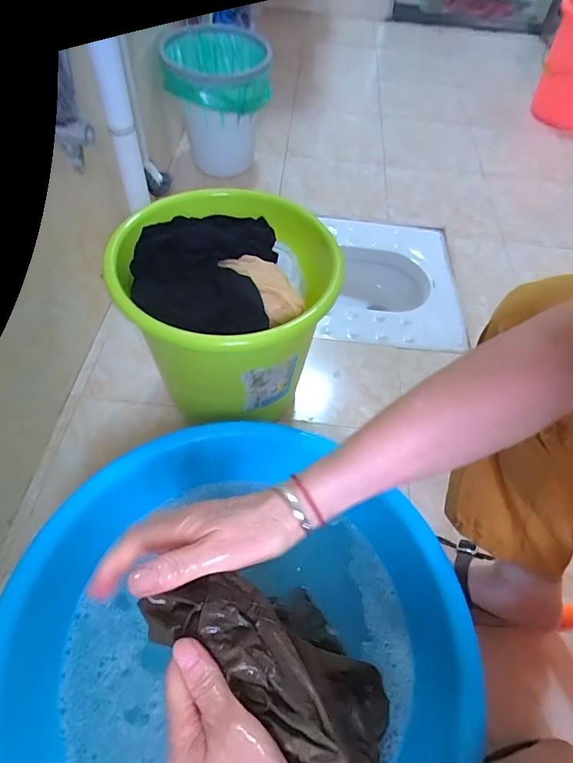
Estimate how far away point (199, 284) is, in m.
0.55
